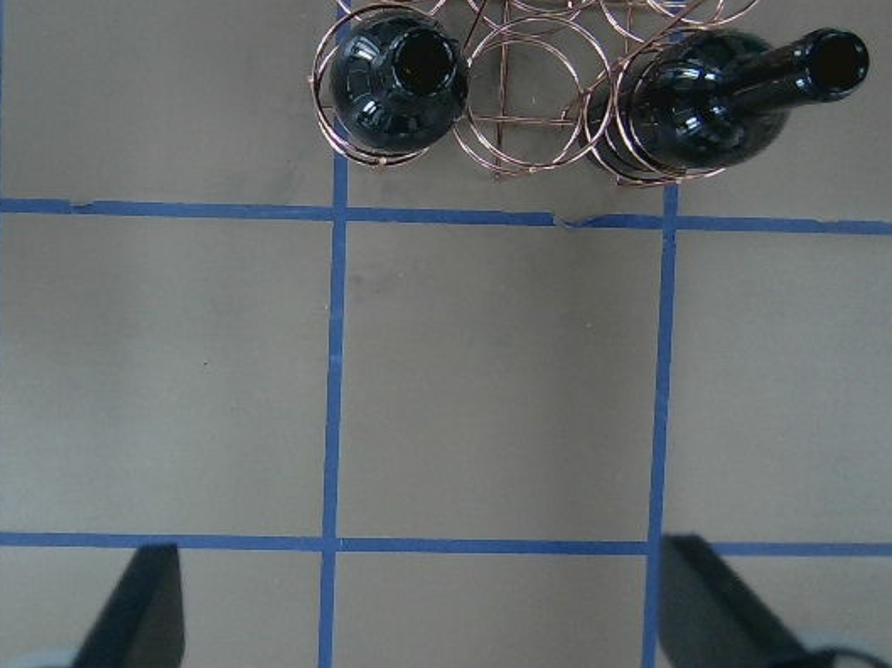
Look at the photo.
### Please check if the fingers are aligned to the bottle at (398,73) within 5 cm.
No.

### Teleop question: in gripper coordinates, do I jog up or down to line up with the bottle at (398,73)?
Up.

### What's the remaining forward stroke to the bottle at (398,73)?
15.2 cm.

